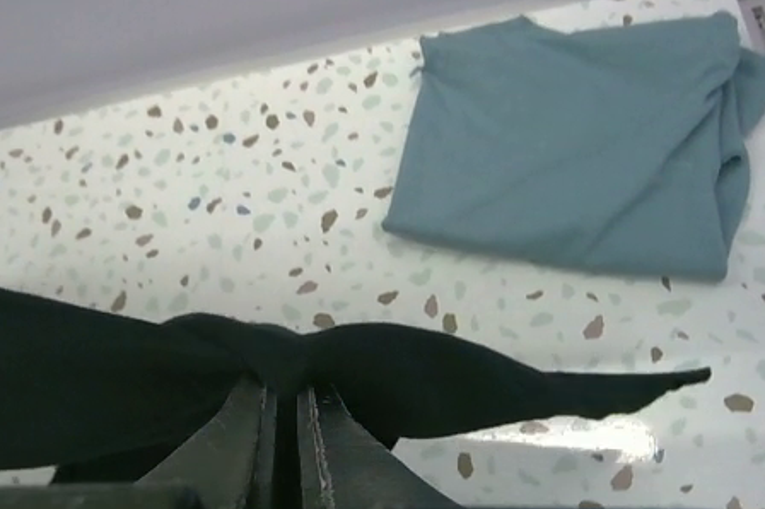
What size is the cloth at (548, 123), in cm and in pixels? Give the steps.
Physical size ≈ 27.9 cm
Edges: (416, 100), (746, 158)
Apparent size = √((746 - 416)² + (158 - 100)²) = 335 px
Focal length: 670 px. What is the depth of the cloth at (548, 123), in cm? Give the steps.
Distance from the camera = focal length · physical size / apparent size = 670 · 27.9 / 335 = 55.8 cm
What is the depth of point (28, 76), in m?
0.78
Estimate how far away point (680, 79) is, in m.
0.56
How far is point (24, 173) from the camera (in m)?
0.79
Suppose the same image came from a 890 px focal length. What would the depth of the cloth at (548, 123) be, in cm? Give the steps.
Distance from the camera = focal length · physical size / apparent size = 890 · 27.9 / 335 = 74.1 cm
